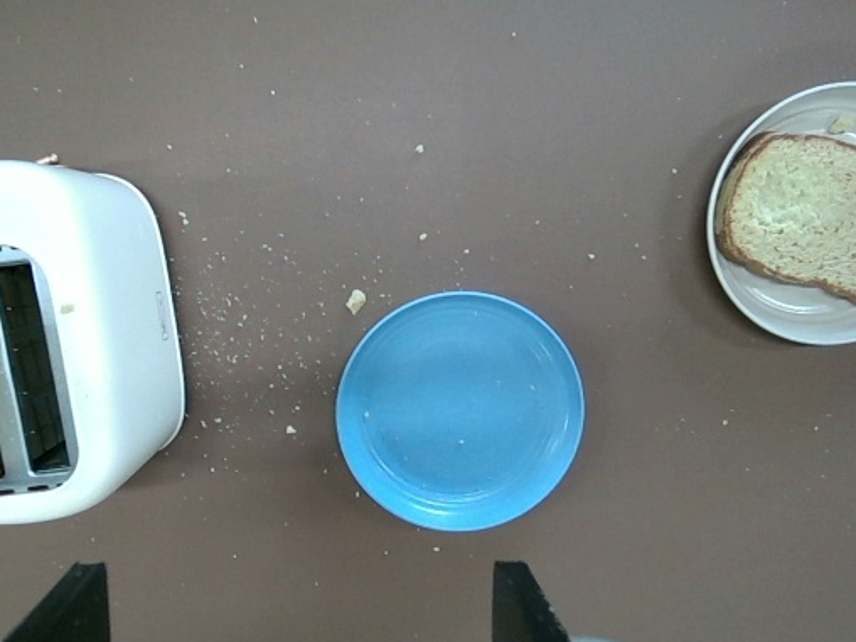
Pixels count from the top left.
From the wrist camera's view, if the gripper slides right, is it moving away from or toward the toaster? away from
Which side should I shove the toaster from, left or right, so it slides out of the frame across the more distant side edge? left
